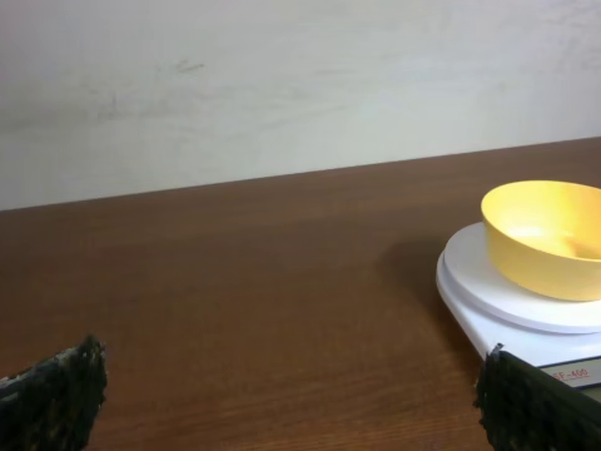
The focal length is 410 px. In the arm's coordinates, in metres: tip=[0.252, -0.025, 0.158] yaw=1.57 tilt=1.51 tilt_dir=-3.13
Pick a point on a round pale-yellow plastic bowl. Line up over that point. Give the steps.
Round pale-yellow plastic bowl: at (577, 238)
Spot straight below the gripper: below the image
Error right in the image ≈ 0.227 m
Error up in the image ≈ 0.229 m
Image right, in the arm's axes = (cos(yaw), sin(yaw)) = (cos(1.57), sin(1.57)) = (0.001, 1.000)
Image up, in the arm's axes = (-sin(yaw), cos(yaw)) = (-1.000, 0.001)
Move = error right × image right + error up × image up = 0.227 × (0.001, 1.000) + 0.229 × (-1.000, 0.001) = (-0.229, 0.227) m
Goal = tip + move = (0.252, -0.025) + (-0.229, 0.227) = (0.023, 0.202) m
Distance to move = √((-0.229)² + 0.227²) = 0.322 m
Lined up to begin with (within 0.02 m)? 0.322 ≥ 0.02, so no
